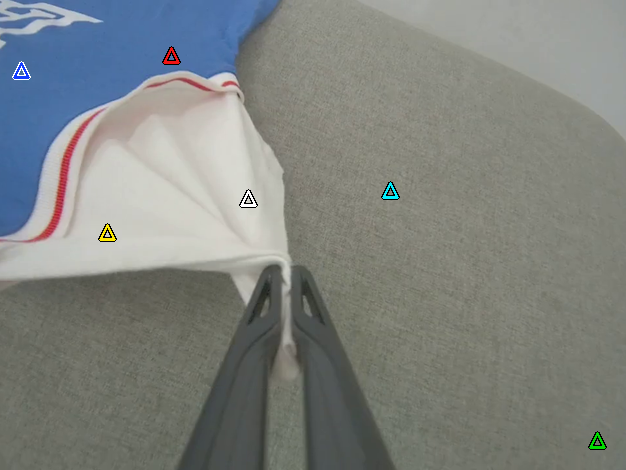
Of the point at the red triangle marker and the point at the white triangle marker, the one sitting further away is the point at the red triangle marker.
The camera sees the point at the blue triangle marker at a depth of fifteen centimetres.
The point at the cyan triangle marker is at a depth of twenty-one centimetres.
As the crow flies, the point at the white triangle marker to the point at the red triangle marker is eleven centimetres.
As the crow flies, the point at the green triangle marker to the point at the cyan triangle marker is eighteen centimetres.
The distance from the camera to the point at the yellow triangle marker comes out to thirteen centimetres.
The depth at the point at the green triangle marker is eighteen centimetres.
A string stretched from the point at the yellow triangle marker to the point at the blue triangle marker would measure eleven centimetres.
